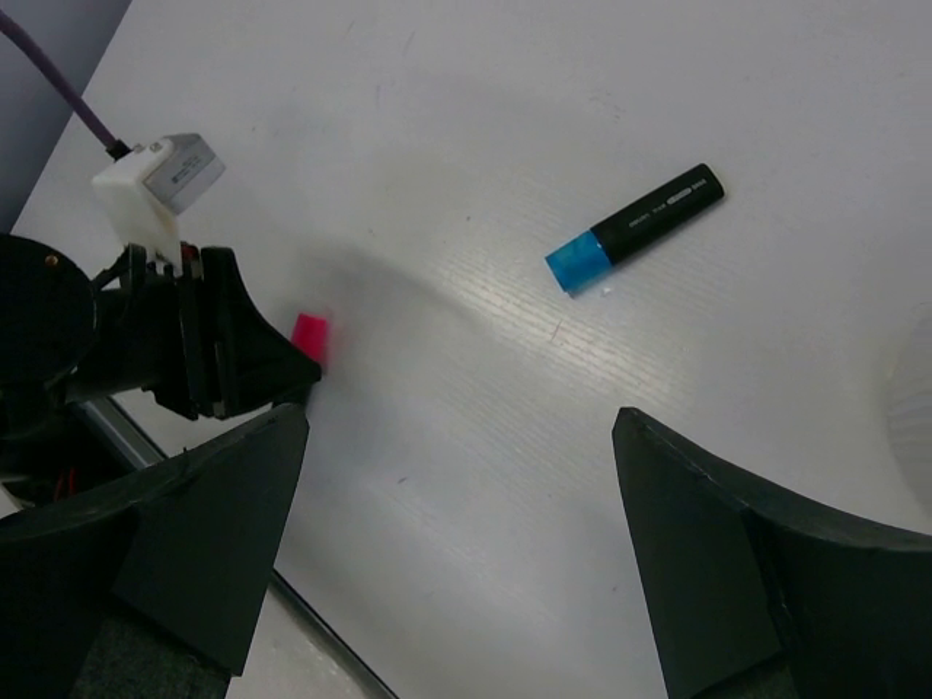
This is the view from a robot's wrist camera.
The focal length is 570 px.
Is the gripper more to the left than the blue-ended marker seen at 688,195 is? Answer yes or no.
Yes.
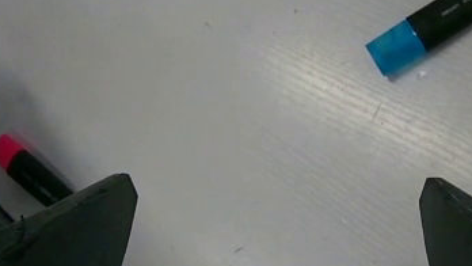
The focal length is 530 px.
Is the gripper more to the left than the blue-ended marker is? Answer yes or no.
Yes.
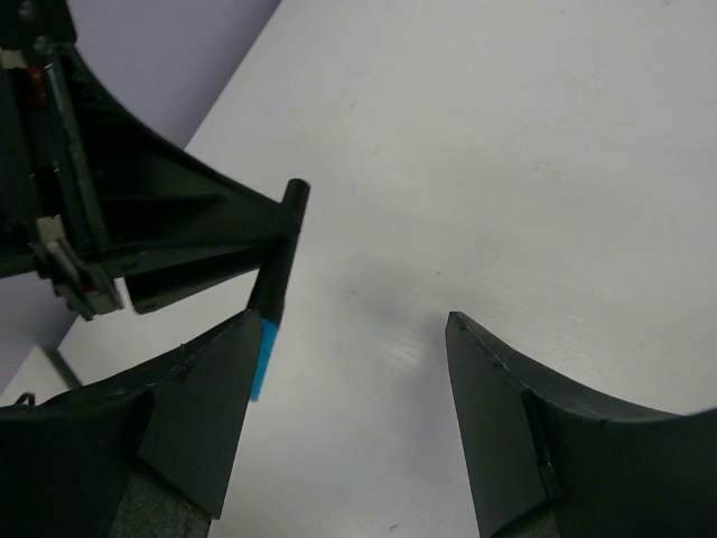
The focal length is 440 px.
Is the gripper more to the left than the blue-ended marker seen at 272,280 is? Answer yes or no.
No.
